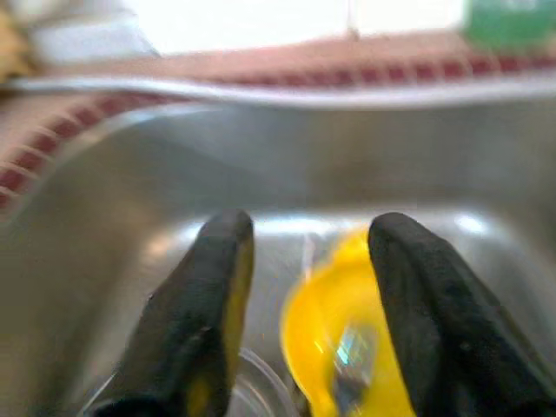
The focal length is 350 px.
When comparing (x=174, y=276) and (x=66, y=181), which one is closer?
(x=174, y=276)

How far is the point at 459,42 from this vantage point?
0.931 feet

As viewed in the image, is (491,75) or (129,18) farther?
(129,18)

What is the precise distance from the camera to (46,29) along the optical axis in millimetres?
320

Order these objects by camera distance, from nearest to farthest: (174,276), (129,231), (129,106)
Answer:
1. (174,276)
2. (129,106)
3. (129,231)

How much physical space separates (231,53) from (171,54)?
5.9cm

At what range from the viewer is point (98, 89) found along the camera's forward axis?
11.42 inches

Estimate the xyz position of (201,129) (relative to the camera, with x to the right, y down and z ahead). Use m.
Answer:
(-0.060, -0.061, 0.283)

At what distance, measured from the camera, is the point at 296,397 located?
250 millimetres

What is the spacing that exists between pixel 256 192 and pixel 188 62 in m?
0.133

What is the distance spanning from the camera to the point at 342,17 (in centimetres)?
30.5

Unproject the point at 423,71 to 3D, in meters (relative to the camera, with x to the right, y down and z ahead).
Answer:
(0.114, -0.102, 0.266)

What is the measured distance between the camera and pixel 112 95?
11.32 inches

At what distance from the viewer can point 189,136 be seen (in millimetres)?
288

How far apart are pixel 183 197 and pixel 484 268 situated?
0.909ft

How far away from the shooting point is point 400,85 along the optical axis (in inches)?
10.20

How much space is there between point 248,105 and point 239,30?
0.097 m

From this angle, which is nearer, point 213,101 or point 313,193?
point 213,101

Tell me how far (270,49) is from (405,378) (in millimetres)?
308

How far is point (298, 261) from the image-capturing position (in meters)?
0.329

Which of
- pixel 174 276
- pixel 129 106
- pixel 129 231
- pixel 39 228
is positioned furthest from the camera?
pixel 129 231

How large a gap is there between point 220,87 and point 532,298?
0.965 ft

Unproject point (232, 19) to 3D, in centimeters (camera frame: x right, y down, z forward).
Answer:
(-3.8, -16.5, 30.9)
